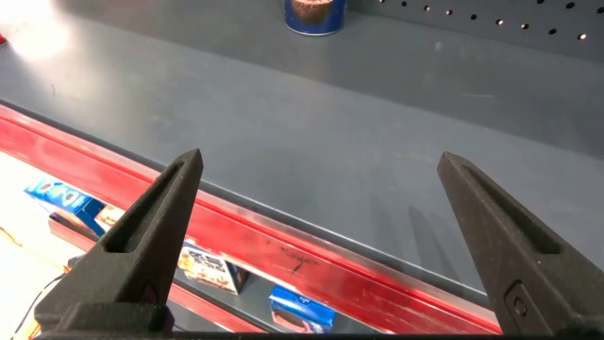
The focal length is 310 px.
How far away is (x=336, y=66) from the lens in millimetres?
293

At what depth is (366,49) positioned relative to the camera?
0.313 m

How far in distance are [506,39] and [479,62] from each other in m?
0.062

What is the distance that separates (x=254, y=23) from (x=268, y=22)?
1.6 centimetres

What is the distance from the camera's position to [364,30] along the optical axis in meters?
0.335

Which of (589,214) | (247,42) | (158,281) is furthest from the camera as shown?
(247,42)

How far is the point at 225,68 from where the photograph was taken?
0.930 ft

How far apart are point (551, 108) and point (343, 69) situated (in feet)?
0.608

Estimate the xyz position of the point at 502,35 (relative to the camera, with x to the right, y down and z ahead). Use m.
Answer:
(0.220, -0.147, 0.332)

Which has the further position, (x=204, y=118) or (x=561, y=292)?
(x=204, y=118)

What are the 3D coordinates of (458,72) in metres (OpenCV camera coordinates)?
(0.153, -0.095, 0.297)

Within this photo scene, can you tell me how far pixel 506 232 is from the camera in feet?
0.272

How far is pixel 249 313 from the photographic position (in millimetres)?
506

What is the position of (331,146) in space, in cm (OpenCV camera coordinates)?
(2.3, -1.7, 22.5)

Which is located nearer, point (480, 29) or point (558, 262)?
point (558, 262)

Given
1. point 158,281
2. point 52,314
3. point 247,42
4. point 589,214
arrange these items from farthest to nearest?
point 247,42
point 589,214
point 158,281
point 52,314

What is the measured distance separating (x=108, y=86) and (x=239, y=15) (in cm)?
17.0

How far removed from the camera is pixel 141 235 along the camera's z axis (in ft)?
0.274

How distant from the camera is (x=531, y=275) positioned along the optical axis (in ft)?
0.240

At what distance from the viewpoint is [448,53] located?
31.6 cm

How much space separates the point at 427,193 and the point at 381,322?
0.289 ft

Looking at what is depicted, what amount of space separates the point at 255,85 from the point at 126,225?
20.7cm
